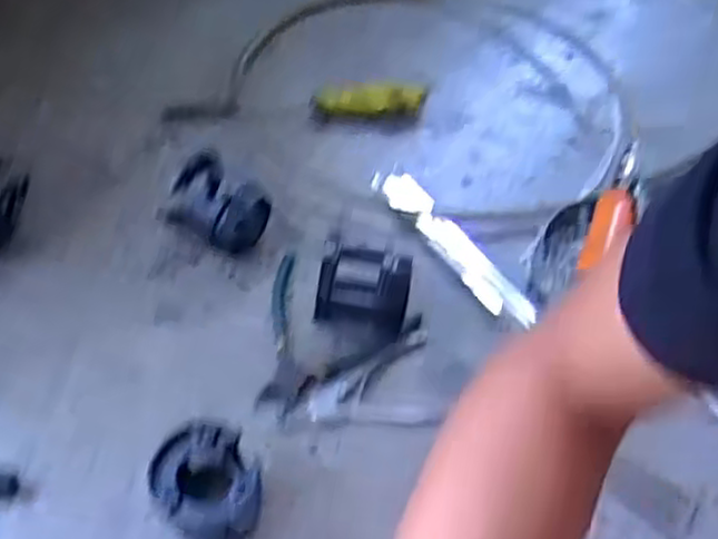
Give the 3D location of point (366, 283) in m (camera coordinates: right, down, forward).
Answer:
(0.007, 0.011, 0.699)

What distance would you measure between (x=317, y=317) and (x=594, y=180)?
0.311 m

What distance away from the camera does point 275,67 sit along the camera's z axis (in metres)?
0.974

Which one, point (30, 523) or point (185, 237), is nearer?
point (30, 523)

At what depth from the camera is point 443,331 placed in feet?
2.331

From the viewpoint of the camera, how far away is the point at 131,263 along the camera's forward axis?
0.753 m

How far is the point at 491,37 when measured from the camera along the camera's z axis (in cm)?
95.7

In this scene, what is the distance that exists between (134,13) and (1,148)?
1.466ft

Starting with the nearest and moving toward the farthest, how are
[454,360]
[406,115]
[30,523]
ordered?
1. [30,523]
2. [454,360]
3. [406,115]

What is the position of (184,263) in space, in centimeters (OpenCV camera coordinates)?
(-15.7, -0.6, 75.6)

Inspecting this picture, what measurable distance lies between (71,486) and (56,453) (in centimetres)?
3.3

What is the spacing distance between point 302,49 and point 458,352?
44.1 cm

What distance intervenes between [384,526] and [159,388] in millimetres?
223

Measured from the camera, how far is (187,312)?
0.730 m

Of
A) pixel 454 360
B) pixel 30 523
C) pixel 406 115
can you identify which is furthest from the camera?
pixel 406 115

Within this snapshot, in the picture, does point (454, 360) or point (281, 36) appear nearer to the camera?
point (454, 360)

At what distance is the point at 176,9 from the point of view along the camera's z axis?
1408 mm

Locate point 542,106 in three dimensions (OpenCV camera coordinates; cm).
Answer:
(19.8, -17.6, 90.0)

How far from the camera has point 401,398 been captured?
67.1 cm

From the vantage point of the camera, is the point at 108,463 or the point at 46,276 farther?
the point at 46,276

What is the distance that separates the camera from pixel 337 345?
0.700 m

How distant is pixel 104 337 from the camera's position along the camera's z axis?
2.370 ft

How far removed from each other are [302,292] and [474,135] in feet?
0.892
